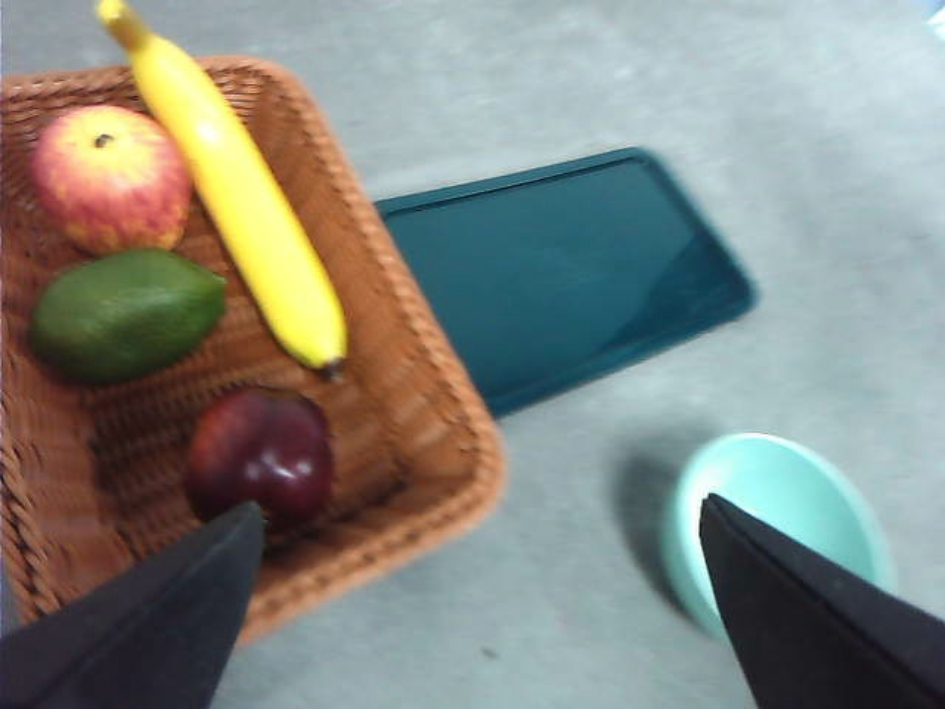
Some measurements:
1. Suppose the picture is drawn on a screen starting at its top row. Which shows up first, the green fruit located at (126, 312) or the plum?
The green fruit.
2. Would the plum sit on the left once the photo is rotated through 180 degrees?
No.
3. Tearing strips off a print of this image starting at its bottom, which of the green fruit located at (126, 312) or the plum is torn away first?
The plum.
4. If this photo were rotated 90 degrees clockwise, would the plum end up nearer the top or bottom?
Top.
